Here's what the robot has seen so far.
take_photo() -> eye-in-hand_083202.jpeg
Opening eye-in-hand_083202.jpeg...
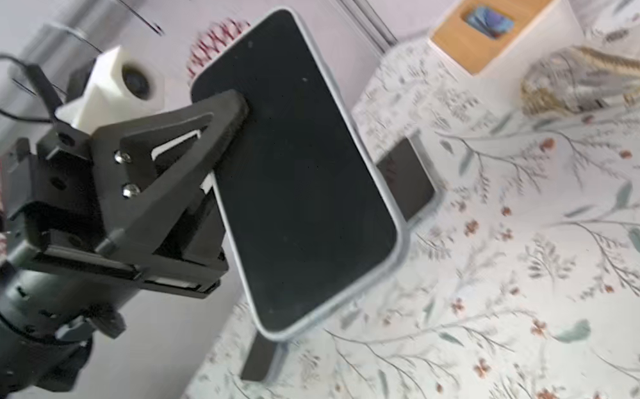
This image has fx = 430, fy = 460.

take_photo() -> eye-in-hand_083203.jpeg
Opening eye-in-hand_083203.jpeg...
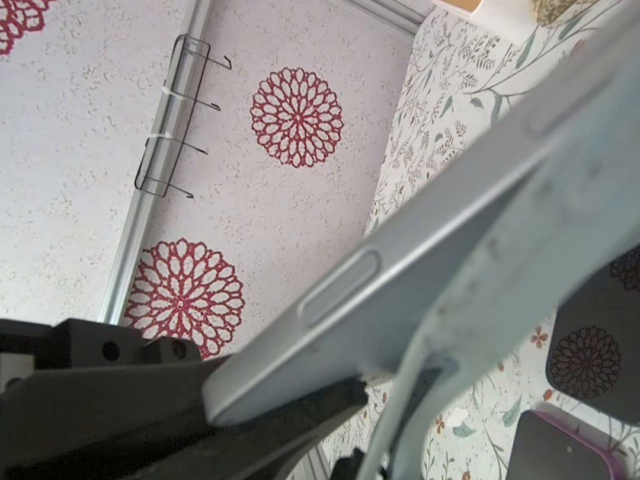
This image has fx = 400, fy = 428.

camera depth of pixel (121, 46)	71.1 centimetres.
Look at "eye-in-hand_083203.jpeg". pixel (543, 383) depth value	23.9 centimetres.
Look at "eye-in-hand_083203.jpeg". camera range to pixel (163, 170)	70.1 centimetres.
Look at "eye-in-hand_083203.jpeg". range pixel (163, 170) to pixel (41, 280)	24.7 centimetres.
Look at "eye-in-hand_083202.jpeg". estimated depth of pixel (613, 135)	33.6 centimetres.
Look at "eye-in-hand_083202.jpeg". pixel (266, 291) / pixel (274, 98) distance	8.3 centimetres.
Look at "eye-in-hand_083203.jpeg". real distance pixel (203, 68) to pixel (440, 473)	67.1 centimetres.
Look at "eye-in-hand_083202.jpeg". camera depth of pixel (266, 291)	17.4 centimetres.
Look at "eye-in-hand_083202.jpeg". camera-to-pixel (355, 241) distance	15.9 centimetres.
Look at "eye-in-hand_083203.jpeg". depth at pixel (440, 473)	32.1 centimetres.
